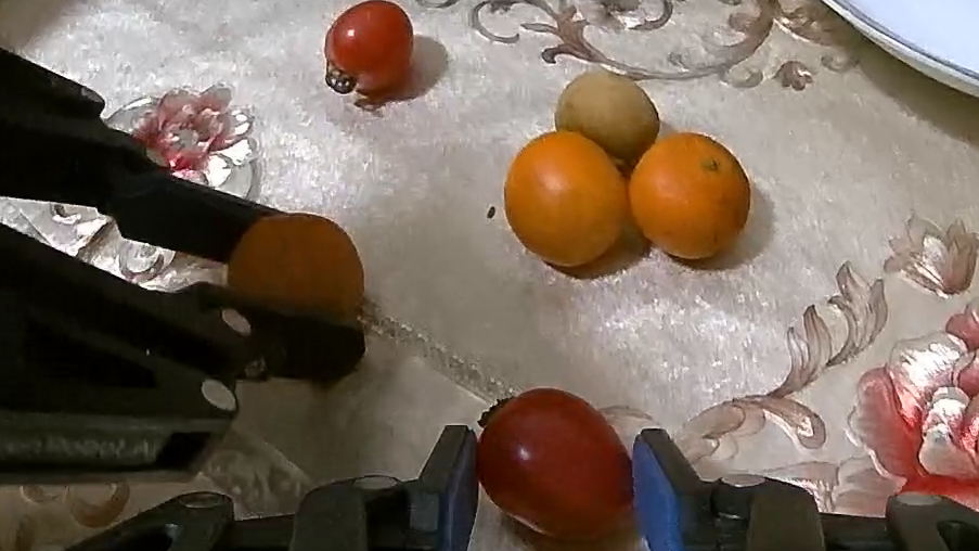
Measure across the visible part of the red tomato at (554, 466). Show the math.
Real span ≈ 2.7 cm
Edge pixels: (554, 389), (554, 537)
Span in pixels = 537 - 389 = 148 px
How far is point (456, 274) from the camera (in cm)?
20.9
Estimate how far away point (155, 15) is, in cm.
27.9
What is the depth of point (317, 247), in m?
0.187
